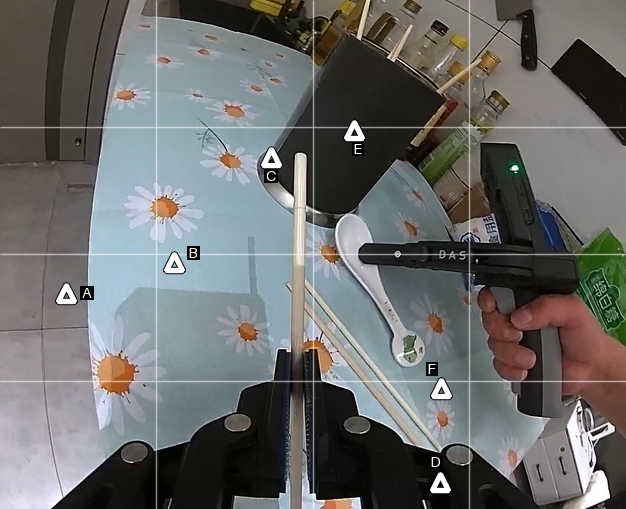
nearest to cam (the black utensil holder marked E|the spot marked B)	The spot marked B.
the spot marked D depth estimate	60 mm.
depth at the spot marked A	911 mm.
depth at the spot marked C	319 mm.
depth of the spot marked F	274 mm.
